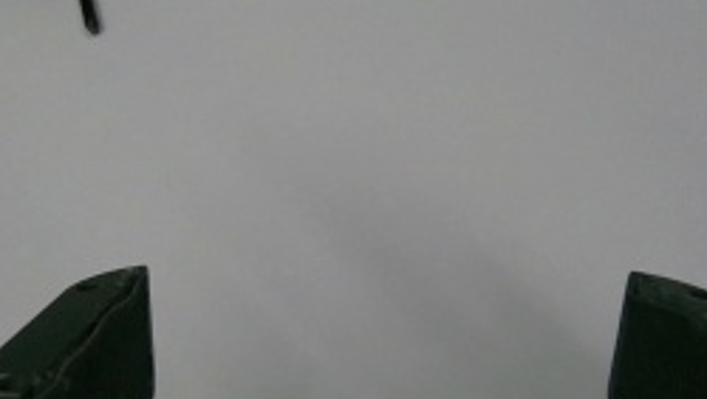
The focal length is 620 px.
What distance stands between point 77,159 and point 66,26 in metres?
0.078

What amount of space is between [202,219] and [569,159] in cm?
12.0

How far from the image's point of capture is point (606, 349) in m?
0.164

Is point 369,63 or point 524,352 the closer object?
point 524,352

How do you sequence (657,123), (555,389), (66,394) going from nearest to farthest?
(66,394) → (555,389) → (657,123)

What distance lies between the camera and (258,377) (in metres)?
0.160

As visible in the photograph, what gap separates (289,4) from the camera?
261mm

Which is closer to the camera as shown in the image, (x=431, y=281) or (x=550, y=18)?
(x=431, y=281)

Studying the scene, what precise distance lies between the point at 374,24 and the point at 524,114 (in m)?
0.073

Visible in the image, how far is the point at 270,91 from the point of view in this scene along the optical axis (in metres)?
0.229

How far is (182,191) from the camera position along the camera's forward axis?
200mm

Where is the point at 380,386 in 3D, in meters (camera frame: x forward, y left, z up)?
(0.158, -0.007, -0.049)

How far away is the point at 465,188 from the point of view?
0.199 meters

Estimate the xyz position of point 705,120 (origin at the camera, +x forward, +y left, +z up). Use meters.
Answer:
(0.216, -0.119, 0.026)

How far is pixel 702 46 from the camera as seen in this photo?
24.0cm

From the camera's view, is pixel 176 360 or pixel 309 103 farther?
pixel 309 103

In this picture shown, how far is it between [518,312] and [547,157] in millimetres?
60

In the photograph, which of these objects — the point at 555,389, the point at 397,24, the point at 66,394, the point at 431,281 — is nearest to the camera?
the point at 66,394

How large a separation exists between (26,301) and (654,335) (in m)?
0.165

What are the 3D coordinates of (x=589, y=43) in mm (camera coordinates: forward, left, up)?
(242, -89, 58)

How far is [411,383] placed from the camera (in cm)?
15.9

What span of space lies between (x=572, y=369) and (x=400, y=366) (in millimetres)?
45

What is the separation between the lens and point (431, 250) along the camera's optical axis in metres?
0.185
